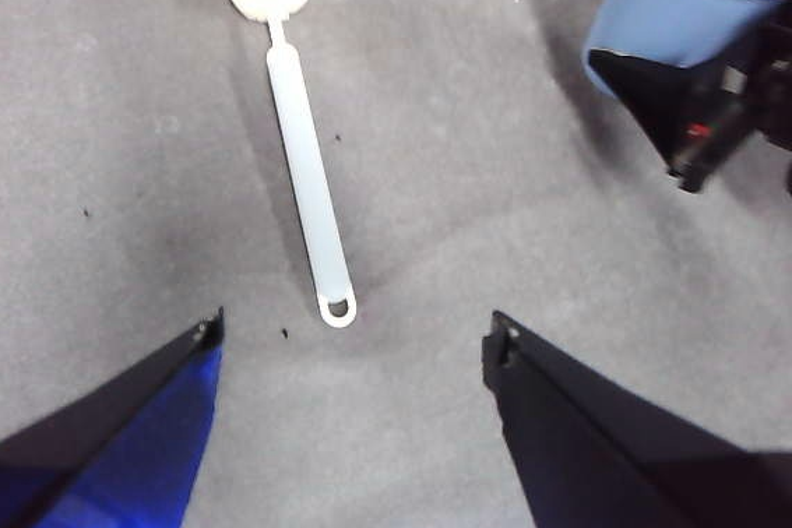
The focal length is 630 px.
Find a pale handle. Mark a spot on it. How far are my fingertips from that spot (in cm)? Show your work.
Where the fingertips would meet: at (355, 334), depth ~ 13.3 cm
Pale handle: at (284, 66), depth ~ 36.6 cm
Forward = object depth - fingertip depth = 36.6 - 13.3 = 23.3 cm
Right of the fingertips ~ -4.1 cm
Down from the fingertips ~ -10.8 cm
Straight-line distance = sqrt(forward**2 + right**2 + down**2) = sqrt(23.3**2 + (-4.1)**2 + (-10.8)**2) = 26.0 cm
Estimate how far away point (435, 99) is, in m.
0.404
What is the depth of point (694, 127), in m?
0.311
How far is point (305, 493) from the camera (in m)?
0.302
